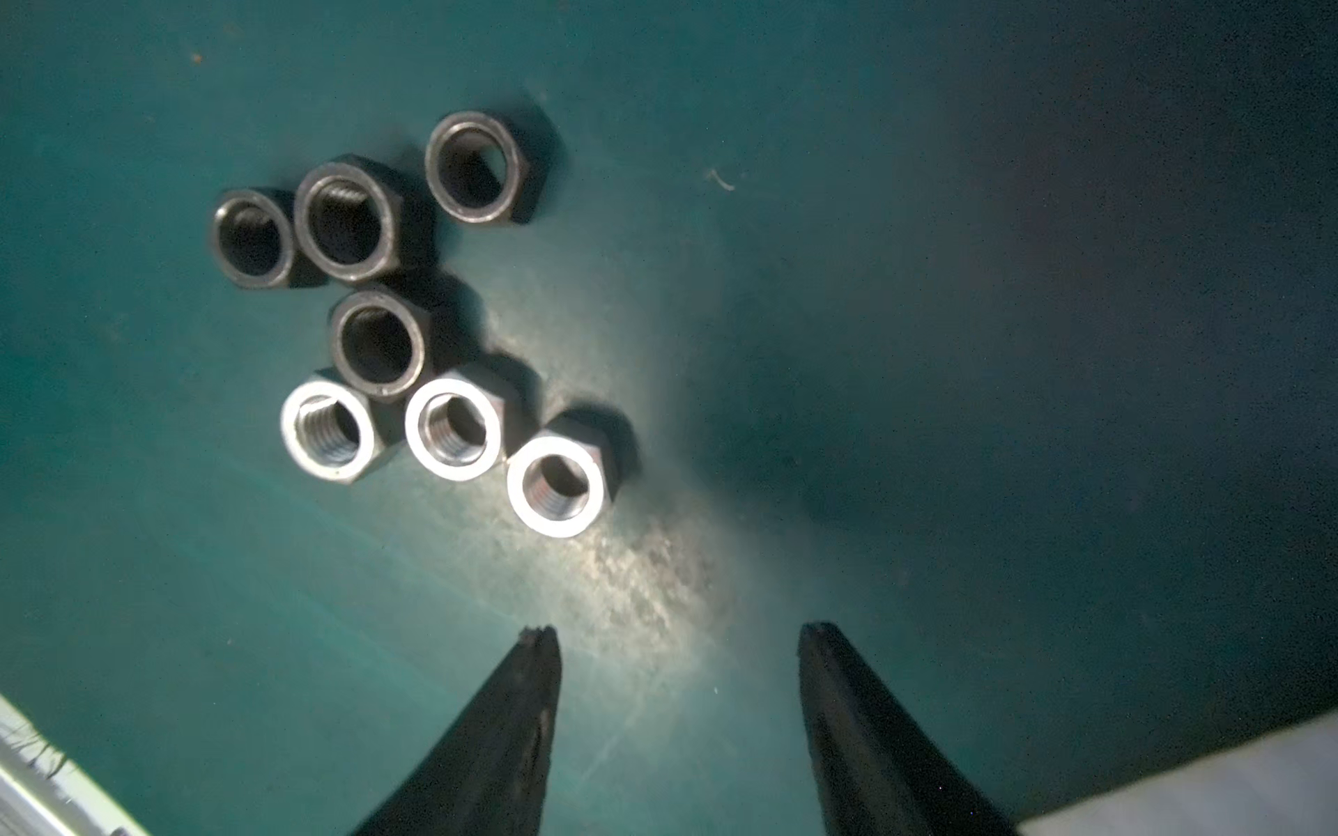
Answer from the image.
(1) Taking max over x of the image's centre point and the black nut at 359,213, which would be picked, the centre or the object?
Solution: the centre
(2) If this photo were printed as a transparency, would the black nut at 359,213 appear on the left or right when viewed face-down?
Solution: right
